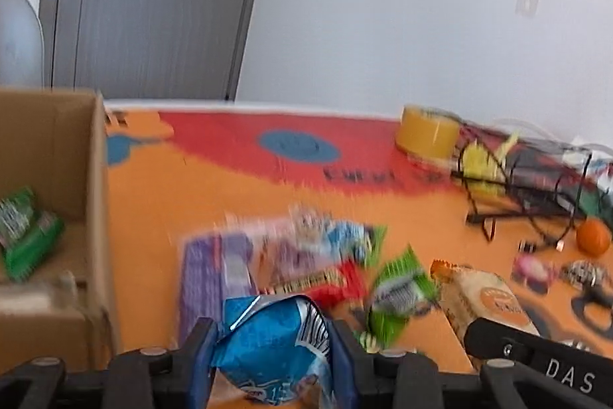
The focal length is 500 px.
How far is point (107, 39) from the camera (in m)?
1.787
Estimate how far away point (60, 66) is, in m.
1.756
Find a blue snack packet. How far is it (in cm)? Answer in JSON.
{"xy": [273, 351], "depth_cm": 13.1}
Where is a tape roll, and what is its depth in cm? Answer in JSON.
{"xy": [428, 133], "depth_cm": 58.7}
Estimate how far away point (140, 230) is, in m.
0.347
